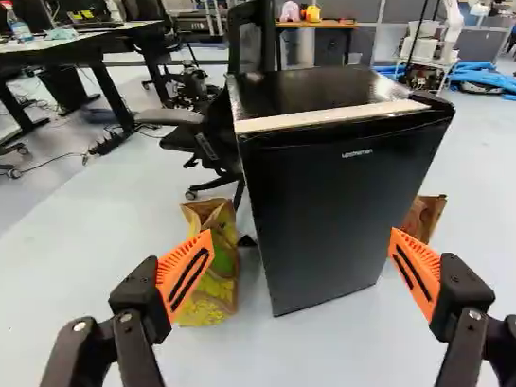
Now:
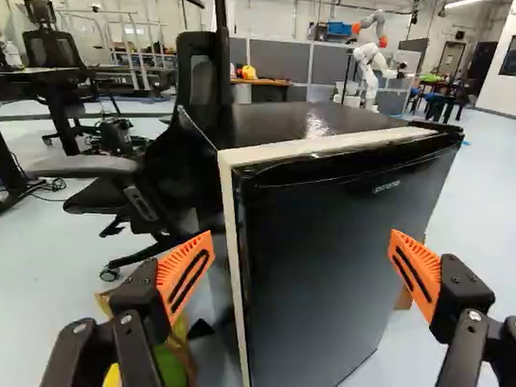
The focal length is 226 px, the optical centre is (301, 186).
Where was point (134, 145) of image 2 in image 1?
[209, 93]
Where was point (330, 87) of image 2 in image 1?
[404, 27]
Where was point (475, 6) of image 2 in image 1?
out of view
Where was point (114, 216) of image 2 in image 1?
[191, 153]
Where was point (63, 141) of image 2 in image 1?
[157, 87]
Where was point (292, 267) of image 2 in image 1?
[281, 199]
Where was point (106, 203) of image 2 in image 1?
[185, 144]
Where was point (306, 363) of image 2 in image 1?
[303, 270]
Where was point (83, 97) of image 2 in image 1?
[169, 47]
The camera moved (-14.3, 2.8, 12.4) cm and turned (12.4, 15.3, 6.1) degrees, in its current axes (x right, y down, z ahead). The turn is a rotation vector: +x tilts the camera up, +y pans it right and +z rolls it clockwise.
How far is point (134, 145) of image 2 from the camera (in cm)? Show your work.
Same point in image 1: (209, 93)
Lens distortion: small
Corrected for the turn = (209, 93) rotated by (-12.4, -15.3, -6.1) degrees = (129, 151)
Disparity in y = 151 - 145 = 6 px, too small to triangulate
Depth by eye: about 211.1 cm
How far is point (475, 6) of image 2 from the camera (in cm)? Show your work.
Same point in image 1: out of view, so can't triangulate
Depth by eye: about 626.0 cm
